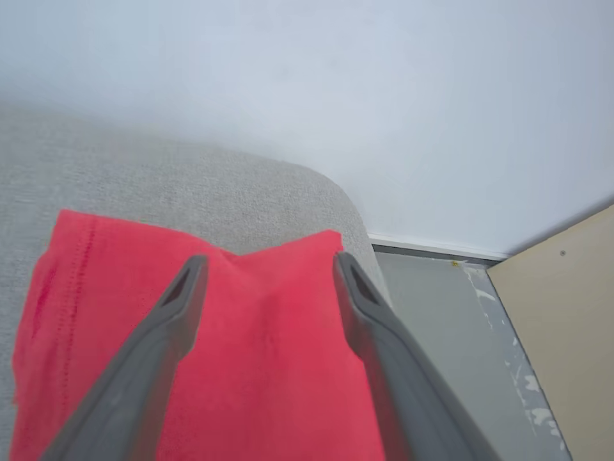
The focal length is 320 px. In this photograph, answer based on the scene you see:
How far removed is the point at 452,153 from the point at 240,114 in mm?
355

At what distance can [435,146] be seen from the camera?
534 mm

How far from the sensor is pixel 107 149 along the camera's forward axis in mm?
247

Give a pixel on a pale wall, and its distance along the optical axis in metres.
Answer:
[320,96], 0.427 metres

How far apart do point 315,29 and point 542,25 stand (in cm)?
27.3

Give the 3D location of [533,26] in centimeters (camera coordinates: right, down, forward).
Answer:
(26.6, -24.0, 39.6)

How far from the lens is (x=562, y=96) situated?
1.608ft

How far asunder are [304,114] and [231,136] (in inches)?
4.17

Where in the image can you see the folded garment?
(256,358)

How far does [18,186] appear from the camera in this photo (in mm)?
191

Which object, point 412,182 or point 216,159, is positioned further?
point 412,182

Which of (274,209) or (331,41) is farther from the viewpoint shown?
(331,41)

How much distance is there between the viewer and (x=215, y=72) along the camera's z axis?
375 millimetres

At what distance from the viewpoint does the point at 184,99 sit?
1.287 feet

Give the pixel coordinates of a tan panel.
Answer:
(607, 307)

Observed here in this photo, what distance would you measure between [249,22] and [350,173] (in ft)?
0.907

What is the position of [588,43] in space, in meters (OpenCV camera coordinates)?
(0.357, -0.238, 0.424)

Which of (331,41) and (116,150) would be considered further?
(331,41)

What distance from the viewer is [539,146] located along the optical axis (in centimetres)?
57.3

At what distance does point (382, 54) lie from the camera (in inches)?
15.65
